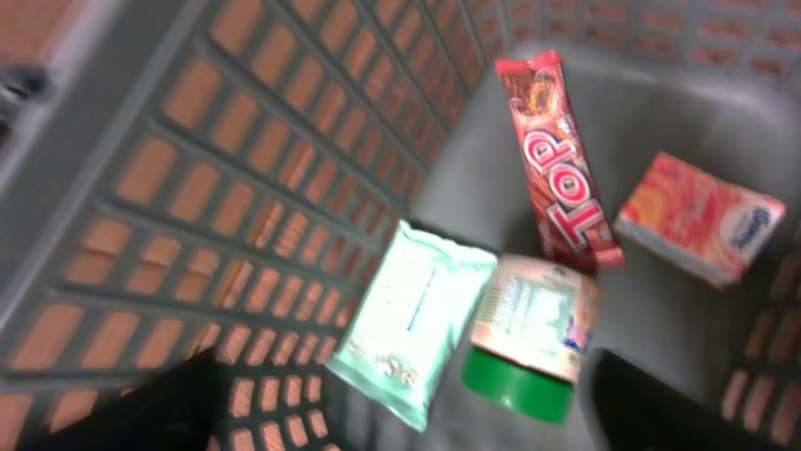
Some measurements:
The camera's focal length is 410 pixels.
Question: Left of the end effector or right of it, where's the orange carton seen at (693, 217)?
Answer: right

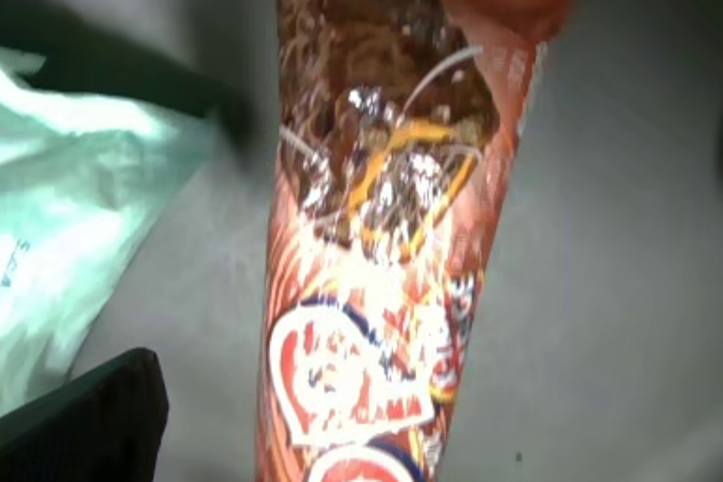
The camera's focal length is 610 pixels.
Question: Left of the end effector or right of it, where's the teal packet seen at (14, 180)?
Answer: left

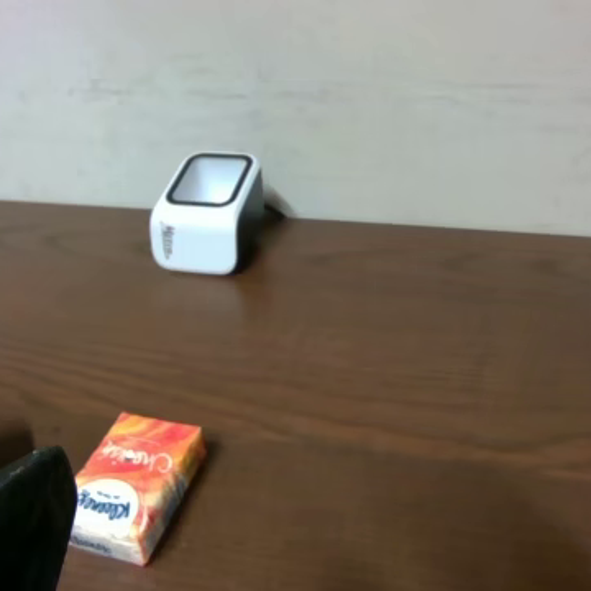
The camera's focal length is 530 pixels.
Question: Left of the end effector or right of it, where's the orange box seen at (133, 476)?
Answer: left

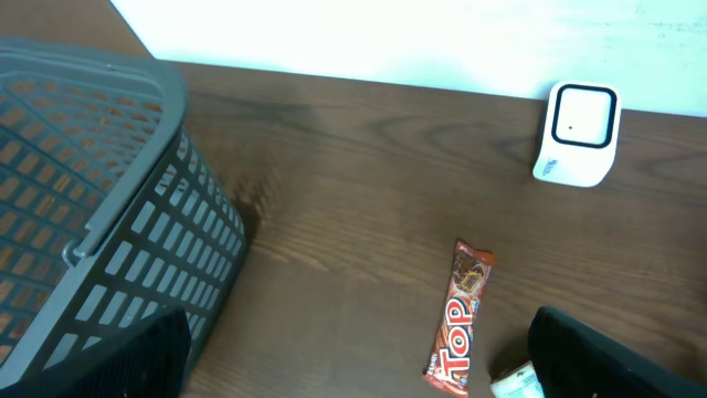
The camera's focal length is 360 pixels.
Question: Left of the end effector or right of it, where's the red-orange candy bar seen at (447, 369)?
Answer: right

